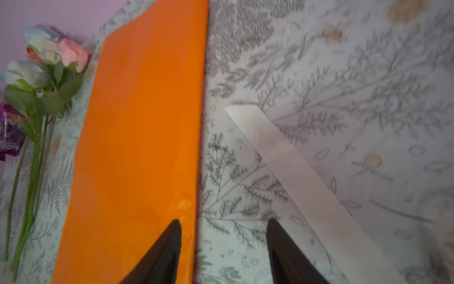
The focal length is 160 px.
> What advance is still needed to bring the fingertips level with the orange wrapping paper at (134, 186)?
The orange wrapping paper at (134, 186) is 9.6 centimetres ahead.
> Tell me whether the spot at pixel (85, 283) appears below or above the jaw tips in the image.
In the image, the spot at pixel (85, 283) is below the jaw tips.
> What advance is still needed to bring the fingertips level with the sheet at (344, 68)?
The sheet at (344, 68) is 7.3 centimetres ahead.
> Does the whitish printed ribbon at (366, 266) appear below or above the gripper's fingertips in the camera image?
The whitish printed ribbon at (366, 266) appears below the gripper's fingertips in the camera image.
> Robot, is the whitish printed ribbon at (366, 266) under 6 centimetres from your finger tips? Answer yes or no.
No.
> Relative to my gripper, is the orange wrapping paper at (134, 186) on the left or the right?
Left, as far as I can tell.
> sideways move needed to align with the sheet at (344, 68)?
My estimate is 9.6 centimetres to the right.
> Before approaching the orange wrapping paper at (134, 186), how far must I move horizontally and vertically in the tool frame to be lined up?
To center the orange wrapping paper at (134, 186) on the tool axis, the gripper moves 11.2 centimetres to the left and 5.6 centimetres down.
